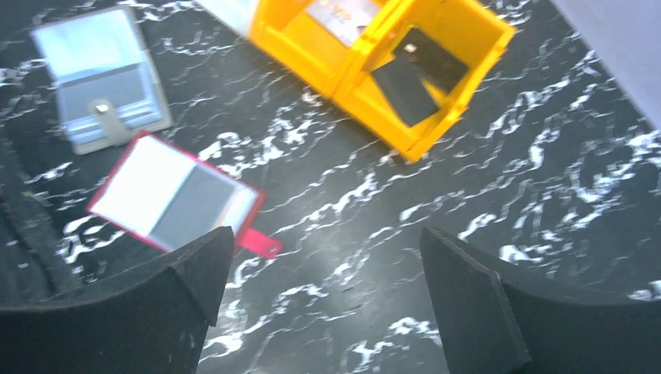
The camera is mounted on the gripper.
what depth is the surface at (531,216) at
Roughly 41.2 centimeters
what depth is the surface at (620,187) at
Roughly 43.3 centimeters
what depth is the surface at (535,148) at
Roughly 43.2 centimeters
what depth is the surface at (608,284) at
Roughly 40.4 centimeters
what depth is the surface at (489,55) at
Roughly 36.1 centimeters
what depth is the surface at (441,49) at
Roughly 44.1 centimeters
